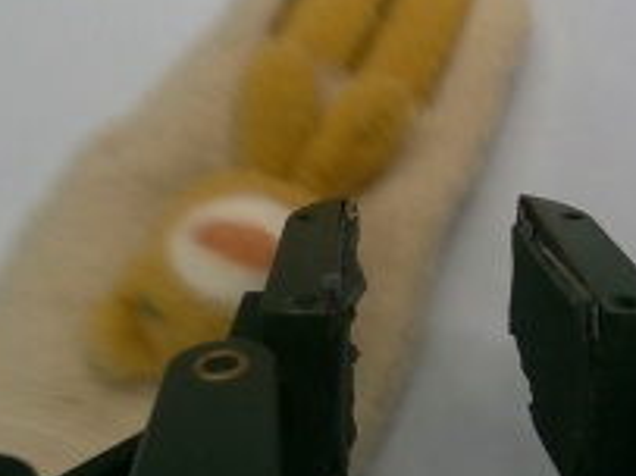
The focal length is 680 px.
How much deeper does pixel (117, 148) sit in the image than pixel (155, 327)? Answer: Approx. 0.02 m
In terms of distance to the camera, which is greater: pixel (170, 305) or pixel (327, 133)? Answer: Pixel (327, 133)
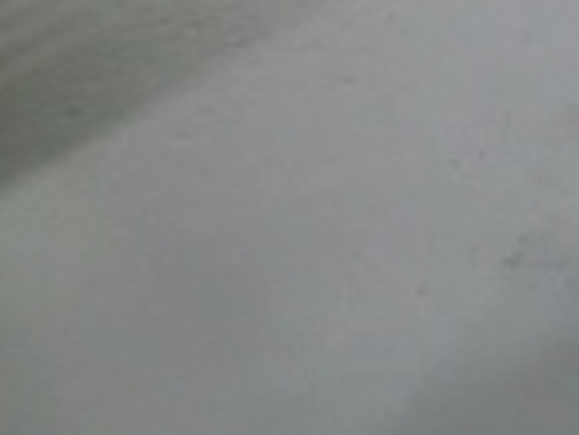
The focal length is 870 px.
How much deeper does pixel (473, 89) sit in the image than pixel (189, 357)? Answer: Approx. 0.02 m
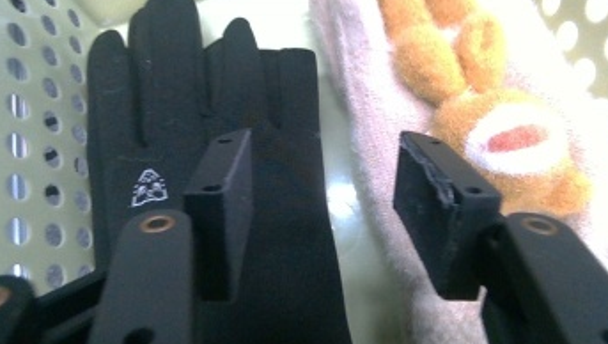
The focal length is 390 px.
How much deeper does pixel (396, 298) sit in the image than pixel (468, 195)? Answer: Approx. 0.07 m
